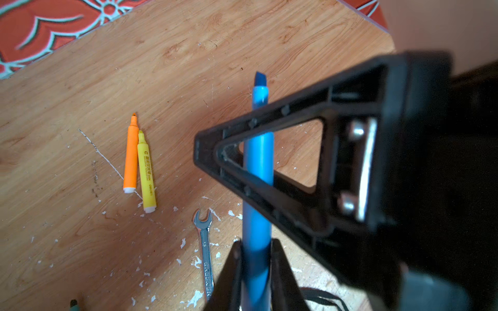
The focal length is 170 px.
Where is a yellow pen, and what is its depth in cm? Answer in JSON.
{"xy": [146, 175], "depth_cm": 25.3}
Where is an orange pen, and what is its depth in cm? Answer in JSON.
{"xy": [131, 156], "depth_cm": 26.3}
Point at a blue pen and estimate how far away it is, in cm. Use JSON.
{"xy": [258, 161], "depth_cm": 8.1}
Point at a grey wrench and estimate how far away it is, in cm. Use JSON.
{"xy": [204, 247], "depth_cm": 23.2}
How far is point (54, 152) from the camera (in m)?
0.28
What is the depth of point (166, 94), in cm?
31.4
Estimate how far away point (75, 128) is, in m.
0.29
